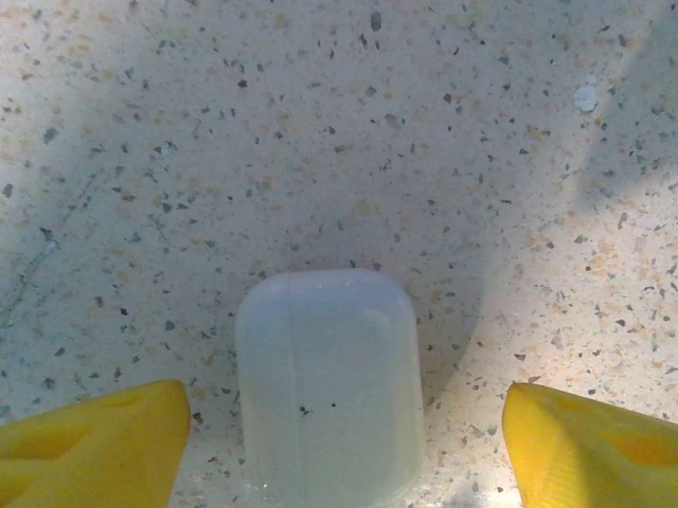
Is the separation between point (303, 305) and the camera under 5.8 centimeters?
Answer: No
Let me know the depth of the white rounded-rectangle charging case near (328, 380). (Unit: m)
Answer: Approx. 0.097 meters
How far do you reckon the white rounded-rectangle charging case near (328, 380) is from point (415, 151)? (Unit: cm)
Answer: Approx. 6.6 centimeters
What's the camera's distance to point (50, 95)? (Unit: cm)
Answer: Approx. 11.2 centimeters
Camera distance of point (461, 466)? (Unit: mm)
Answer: Approx. 115 millimeters
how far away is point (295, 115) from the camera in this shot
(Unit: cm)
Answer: Approx. 11.4 centimeters
